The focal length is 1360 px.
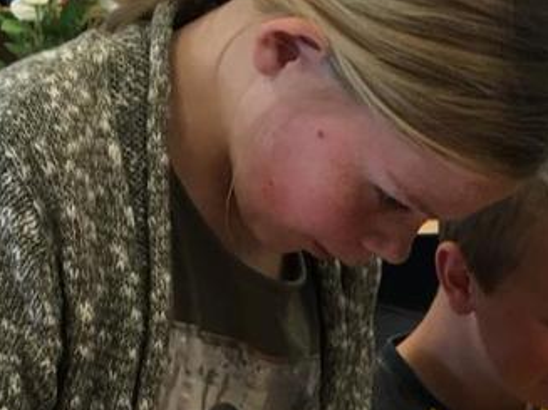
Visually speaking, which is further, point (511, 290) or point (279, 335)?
point (511, 290)

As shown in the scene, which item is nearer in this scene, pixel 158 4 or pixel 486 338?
pixel 158 4

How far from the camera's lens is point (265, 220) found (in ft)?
2.80

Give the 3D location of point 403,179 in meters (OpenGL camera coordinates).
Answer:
(0.07, 0.01, -0.76)

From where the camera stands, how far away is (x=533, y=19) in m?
0.73

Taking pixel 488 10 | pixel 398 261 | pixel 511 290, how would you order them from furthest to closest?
pixel 511 290 > pixel 398 261 > pixel 488 10

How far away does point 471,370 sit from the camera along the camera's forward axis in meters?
1.18

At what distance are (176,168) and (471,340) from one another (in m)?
0.42

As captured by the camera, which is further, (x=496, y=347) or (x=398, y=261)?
(x=496, y=347)

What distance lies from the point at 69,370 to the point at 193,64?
0.66 ft

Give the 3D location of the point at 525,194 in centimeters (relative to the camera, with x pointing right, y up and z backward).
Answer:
(21, 1, -111)

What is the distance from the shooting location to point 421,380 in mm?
1190

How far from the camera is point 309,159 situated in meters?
0.79

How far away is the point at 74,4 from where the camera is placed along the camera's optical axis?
222 centimetres

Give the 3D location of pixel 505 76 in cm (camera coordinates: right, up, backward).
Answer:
(12, 7, -73)

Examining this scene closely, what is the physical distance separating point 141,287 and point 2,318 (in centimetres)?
10

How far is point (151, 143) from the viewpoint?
2.67 feet

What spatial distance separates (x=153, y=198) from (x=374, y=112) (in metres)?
0.15

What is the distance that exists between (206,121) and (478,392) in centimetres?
45

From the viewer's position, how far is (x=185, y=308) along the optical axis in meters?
0.88

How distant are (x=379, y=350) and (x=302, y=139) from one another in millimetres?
508

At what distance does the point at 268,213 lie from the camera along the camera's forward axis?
0.84m

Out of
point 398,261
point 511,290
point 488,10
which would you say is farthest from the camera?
point 511,290
